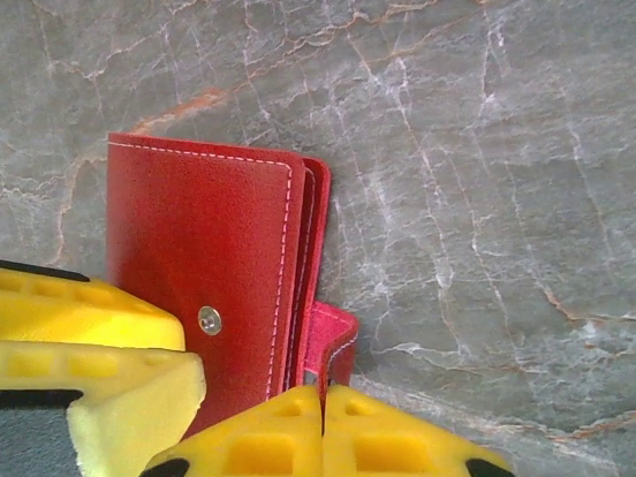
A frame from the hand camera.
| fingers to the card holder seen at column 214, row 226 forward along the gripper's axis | 51 millimetres |
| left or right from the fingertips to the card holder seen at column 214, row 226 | left |
